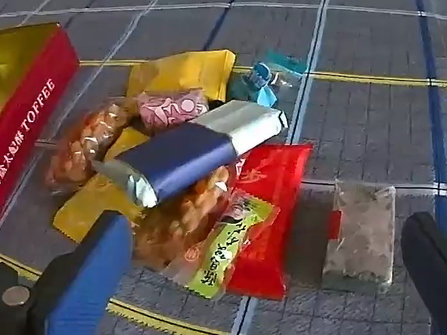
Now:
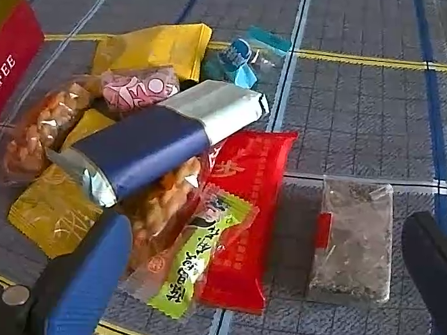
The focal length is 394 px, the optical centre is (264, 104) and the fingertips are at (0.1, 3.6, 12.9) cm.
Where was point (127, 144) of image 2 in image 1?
[163, 155]
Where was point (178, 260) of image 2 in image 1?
[211, 250]
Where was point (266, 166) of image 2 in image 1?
[285, 173]
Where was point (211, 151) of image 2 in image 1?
[237, 161]
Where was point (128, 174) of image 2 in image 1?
[166, 180]
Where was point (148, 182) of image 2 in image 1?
[183, 187]
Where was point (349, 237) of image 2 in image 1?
[356, 230]
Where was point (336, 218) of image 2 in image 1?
[345, 214]
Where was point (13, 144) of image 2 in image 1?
[56, 158]
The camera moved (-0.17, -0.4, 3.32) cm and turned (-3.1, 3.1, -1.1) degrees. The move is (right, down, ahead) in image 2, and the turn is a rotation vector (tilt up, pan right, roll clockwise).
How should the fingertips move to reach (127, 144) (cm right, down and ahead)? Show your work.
Same point in image 1: (163, 155)
Lens distortion: too large to triangulate
Depth ≈ 19.0 cm
Right of the camera ≈ -6.9 cm
Down from the camera ≈ 2.0 cm
Offset = (right, down, depth) - fingertips = (-6.9, 2.0, 19.0) - (0.1, 3.6, 12.9) = (-7.0, -1.6, 6.1) cm
Is that point where the fingertips would close? no
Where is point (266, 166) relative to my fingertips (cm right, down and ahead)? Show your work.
Same point in image 1: (285, 173)
Lens distortion: small
With the camera's turn undone = (285, 173) rotated by (3.1, -3.1, 1.1) degrees = (262, 151)
Parallax in y = 151 - 166 = -15 px
Pixels from centre = 151 - 104 = 47 px
Depth = (focal length × move down - pixels from centre × move ahead) / parallax = (394 × (-0.4) - 47 × 3.32) / (-15) = (-157.6 - 156.04) / (-15) = -313.64 / (-15) = 20.9 cm
Right of the camera = (x - centre x) × depth / focal length = (266 - 264) × 20.9 / 394 = 0.1 cm
Down from the camera = (y - centre y) × depth / focal length = (166 - 104) × 20.9 / 394 = 3.3 cm
Offset = (right, down, depth) - fingertips = (0.1, 3.3, 20.9) - (0.1, 3.6, 12.9) = (0.0, -0.3, 8.0) cm
Is that point where the fingertips would close? no
